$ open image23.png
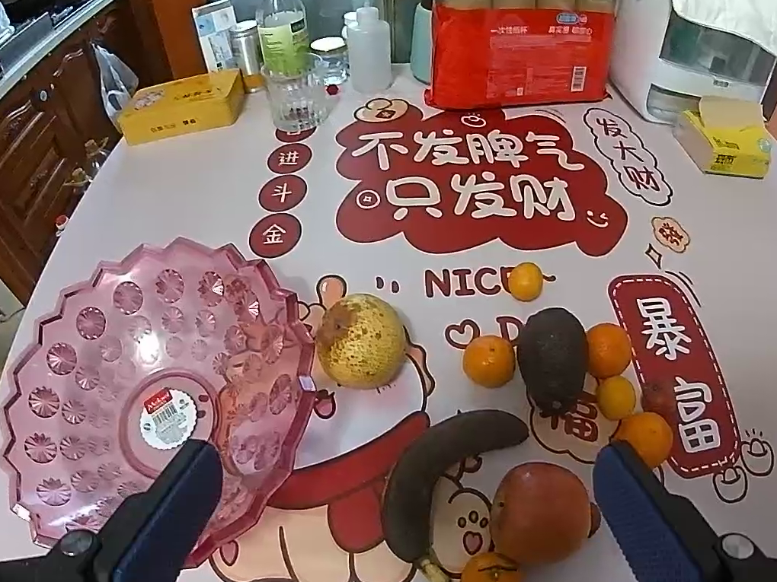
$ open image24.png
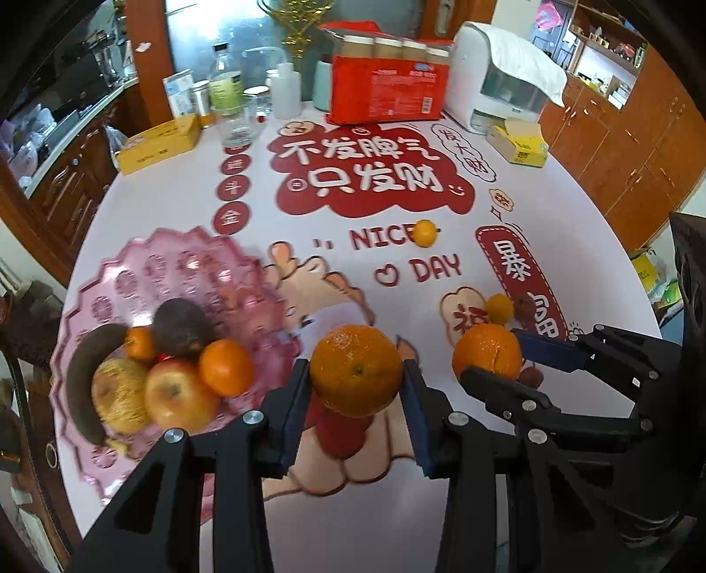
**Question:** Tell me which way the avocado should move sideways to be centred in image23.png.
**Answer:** Left.

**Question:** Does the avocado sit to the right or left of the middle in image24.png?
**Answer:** Left.

